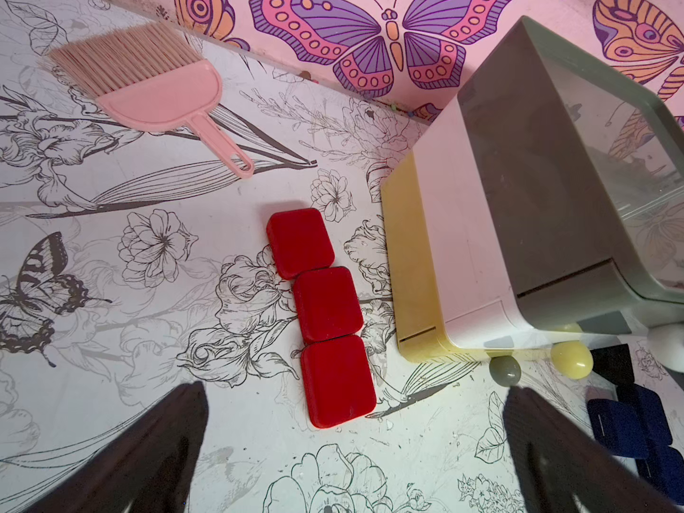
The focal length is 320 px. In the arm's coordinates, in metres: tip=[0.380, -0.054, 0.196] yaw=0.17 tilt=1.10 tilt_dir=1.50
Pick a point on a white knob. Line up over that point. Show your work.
White knob: at (669, 350)
Where the gripper would land: (251, 427)
Gap right in the image ≈ 0.226 m
Gap up in the image ≈ 0.036 m
Image right, in the arm's axes = (cos(yaw), sin(yaw)) = (cos(0.17), sin(0.17)) = (0.986, 0.169)
Image up, in the arm's axes = (-sin(yaw), cos(yaw)) = (-0.169, 0.986)
Move = gap right · image right + gap up · image up = 0.226 · (0.986, 0.169) + 0.036 · (-0.169, 0.986) = (0.217, 0.074) m
Goal = tip + move = (0.380, -0.054) + (0.217, 0.074) = (0.597, 0.020) m
Distance to move = √(0.217² + 0.074²) = 0.229 m
Lined up to begin with (within 0.02 m)? 0.229 ≥ 0.02, so no
